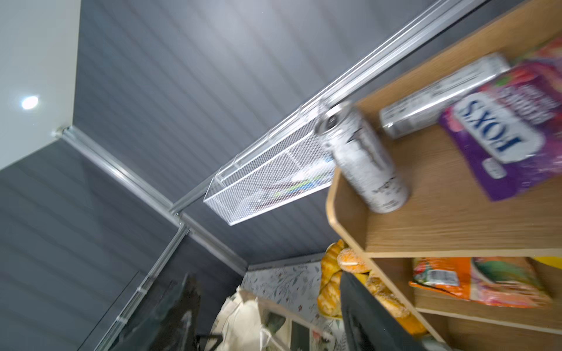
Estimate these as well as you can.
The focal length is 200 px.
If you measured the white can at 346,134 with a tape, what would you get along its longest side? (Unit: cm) The actual length of the white can at 346,134 is close to 15 centimetres.
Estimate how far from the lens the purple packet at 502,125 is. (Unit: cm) The camera is separated from the purple packet at 502,125 by 21 centimetres.
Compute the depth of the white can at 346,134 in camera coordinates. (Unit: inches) In this image, the depth of the white can at 346,134 is roughly 9 inches.
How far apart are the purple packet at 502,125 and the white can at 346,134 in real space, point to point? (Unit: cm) Going straight from the purple packet at 502,125 to the white can at 346,134 covers 16 centimetres.
